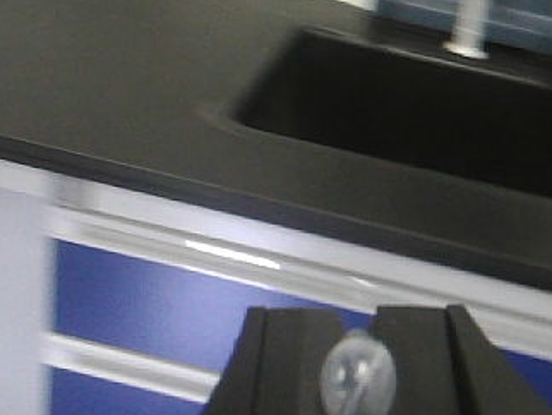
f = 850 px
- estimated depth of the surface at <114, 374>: 88 cm
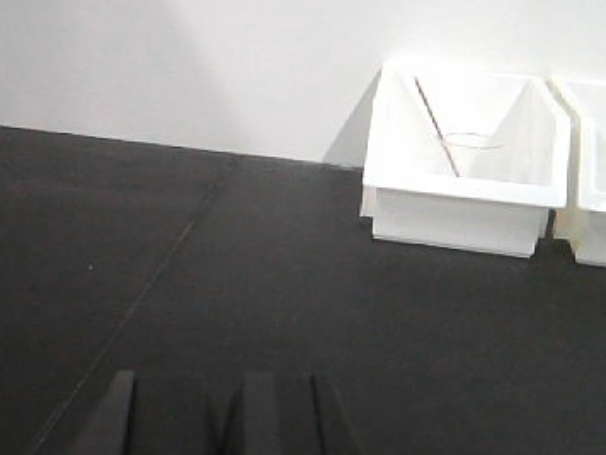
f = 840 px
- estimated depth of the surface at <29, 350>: 48 cm
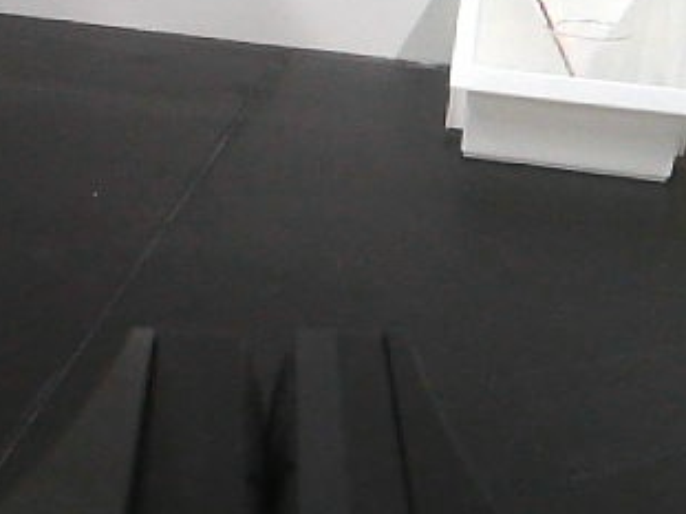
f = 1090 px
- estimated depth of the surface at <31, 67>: 79 cm
